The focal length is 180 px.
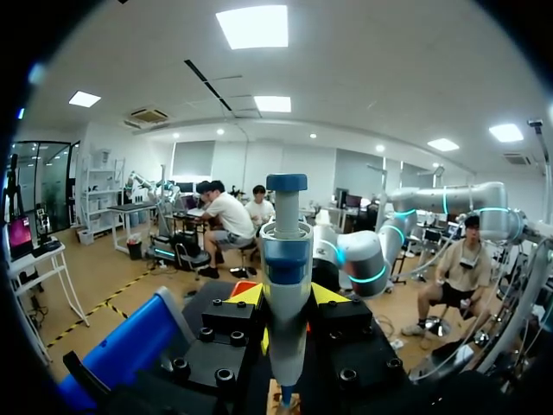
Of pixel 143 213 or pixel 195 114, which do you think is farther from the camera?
pixel 143 213

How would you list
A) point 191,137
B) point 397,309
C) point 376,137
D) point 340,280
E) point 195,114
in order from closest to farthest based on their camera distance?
point 397,309 < point 340,280 < point 195,114 < point 376,137 < point 191,137

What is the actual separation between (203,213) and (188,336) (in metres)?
2.31

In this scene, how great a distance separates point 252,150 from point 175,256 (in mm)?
3966

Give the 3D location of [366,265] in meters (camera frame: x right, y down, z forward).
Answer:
(0.188, 0.115, 0.382)

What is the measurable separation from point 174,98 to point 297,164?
378.6 cm

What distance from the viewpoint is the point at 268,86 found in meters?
2.12

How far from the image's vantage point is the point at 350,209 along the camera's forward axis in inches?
194.02

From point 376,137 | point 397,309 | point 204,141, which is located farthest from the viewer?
point 204,141

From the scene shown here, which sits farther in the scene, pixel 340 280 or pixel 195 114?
pixel 195 114

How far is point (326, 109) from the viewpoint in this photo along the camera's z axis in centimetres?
277.2

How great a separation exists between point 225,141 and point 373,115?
4.33 metres

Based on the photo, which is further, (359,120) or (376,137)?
(376,137)

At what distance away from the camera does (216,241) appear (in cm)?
231.3

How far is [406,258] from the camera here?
3351mm

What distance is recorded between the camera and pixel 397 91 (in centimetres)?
163.1

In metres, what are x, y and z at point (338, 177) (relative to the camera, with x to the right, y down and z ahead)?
(1.615, -1.165, 5.336)

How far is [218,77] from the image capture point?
180.1cm

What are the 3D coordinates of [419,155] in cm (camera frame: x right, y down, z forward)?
(359.0, -162.7, 374.2)

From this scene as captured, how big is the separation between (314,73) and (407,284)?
126.25 inches

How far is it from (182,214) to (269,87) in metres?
2.13

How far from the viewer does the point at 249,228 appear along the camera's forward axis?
2.37 meters

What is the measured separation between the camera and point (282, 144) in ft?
16.85
